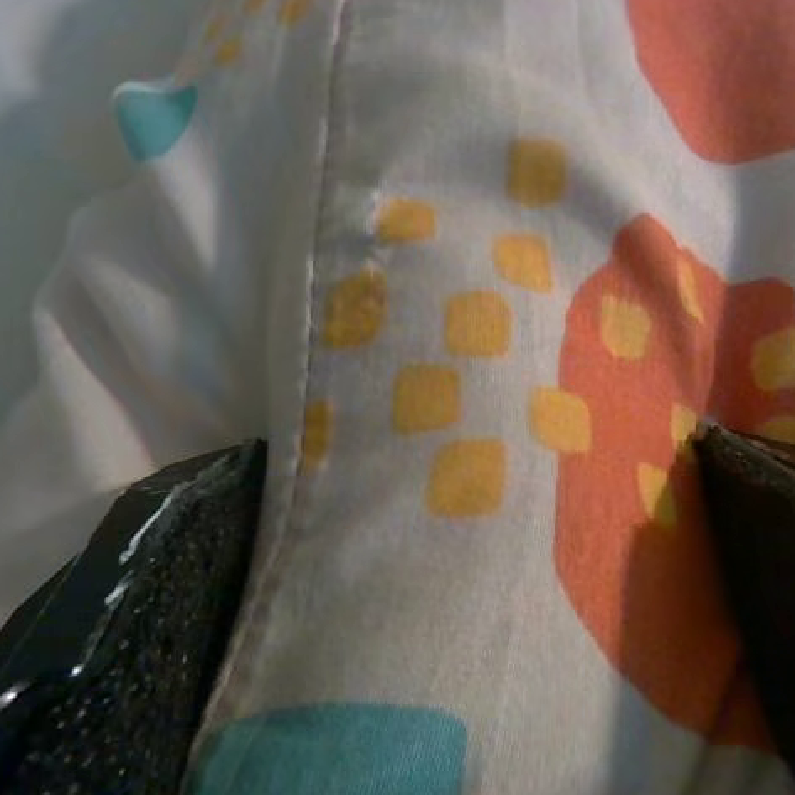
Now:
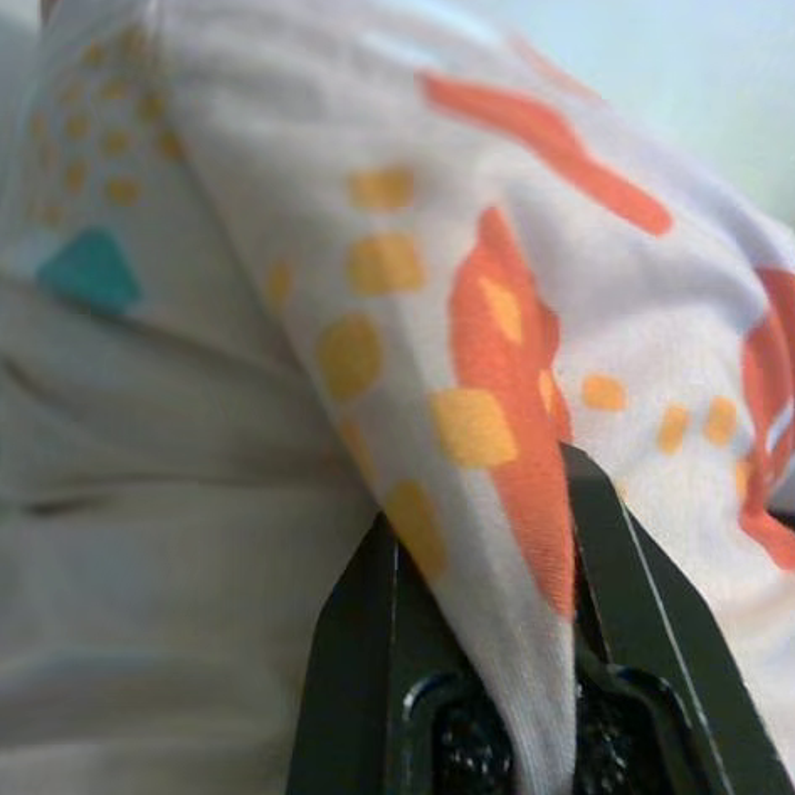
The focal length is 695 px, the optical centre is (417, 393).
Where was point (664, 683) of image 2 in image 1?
on the gripper
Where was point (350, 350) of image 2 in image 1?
moved
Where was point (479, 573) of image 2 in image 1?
moved
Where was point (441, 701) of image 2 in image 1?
on the gripper
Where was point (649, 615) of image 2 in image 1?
on the gripper
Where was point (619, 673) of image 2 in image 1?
on the gripper
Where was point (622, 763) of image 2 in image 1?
on the gripper
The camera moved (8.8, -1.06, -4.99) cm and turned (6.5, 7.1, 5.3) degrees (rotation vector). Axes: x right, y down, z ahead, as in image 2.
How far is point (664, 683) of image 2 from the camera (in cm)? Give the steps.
In image 1: it moves with the camera, so can't triangulate
Depth by eye ~ 6.0 cm
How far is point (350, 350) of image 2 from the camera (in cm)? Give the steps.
In image 1: it moved, so can't triangulate
Depth by eye ~ 7.3 cm
